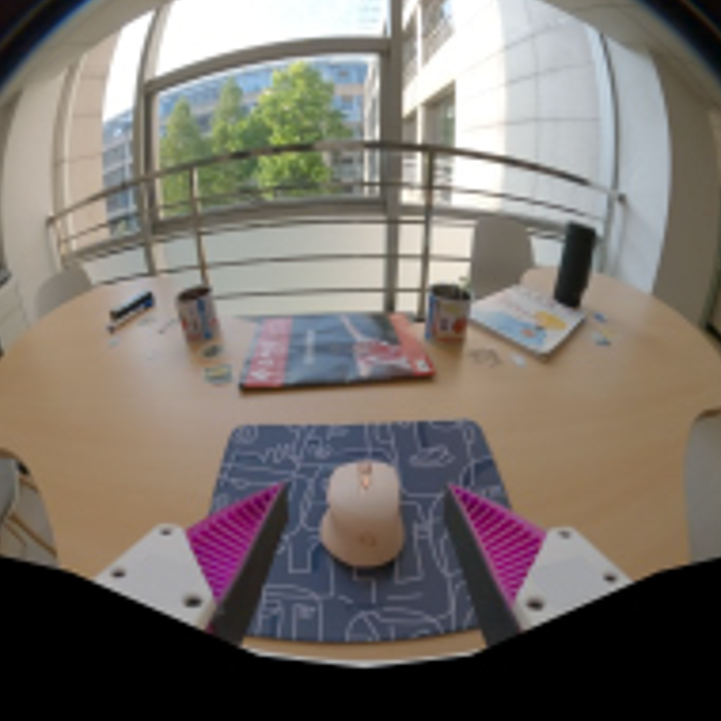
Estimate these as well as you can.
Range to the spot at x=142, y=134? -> About 1326 millimetres
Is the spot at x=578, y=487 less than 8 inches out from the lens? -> No
